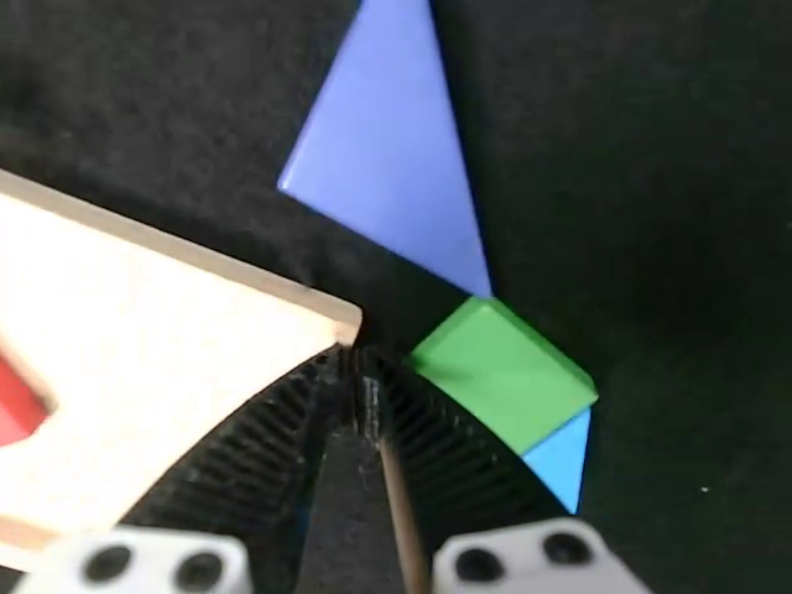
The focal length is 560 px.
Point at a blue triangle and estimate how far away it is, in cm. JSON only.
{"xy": [390, 162], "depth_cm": 11.0}
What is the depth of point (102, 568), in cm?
7.3
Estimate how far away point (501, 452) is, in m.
0.097
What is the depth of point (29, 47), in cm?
10.5
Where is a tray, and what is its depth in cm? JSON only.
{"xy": [186, 322], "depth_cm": 13.6}
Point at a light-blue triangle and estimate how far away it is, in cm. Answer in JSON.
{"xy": [564, 460], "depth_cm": 14.1}
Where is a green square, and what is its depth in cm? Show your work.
Location: (503, 371)
Opposite edges: (441, 323), (564, 423)
Size in pixels = sqrt((564 - 441)^2 + (423 - 323)^2) = 159 px
Physical size: about 3.8 cm
Depth = focal length * physical size / size in pixels = 560 * 3.8 / 159 = 13.4 cm
